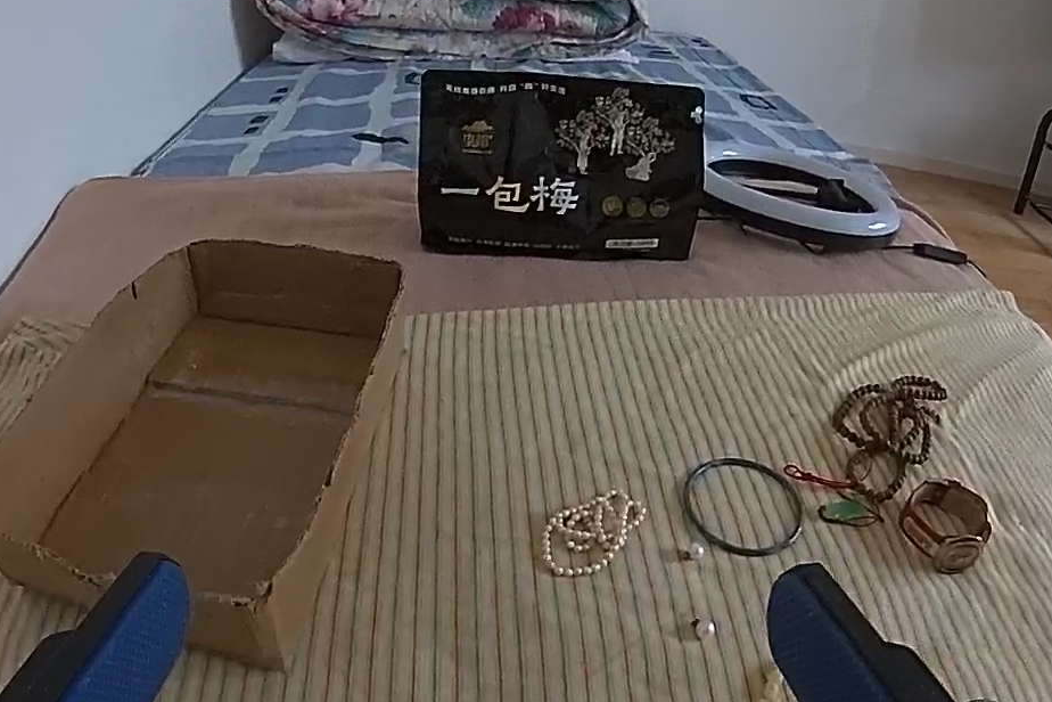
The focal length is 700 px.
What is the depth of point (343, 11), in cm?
113.4
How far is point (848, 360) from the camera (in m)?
0.47
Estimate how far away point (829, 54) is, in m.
1.62
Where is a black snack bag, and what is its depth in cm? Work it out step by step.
Location: (527, 162)
Edges: (555, 254), (565, 76)
Span in pixels = sqrt((565 - 555)^2 + (254 - 76)^2) = 178 px
Actual span ≈ 14.7 cm
Depth = focal length * actual span / span in pixels = 700 * 14.7 / 178 = 57.8 cm
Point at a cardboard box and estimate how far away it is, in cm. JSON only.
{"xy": [205, 424], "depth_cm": 39.9}
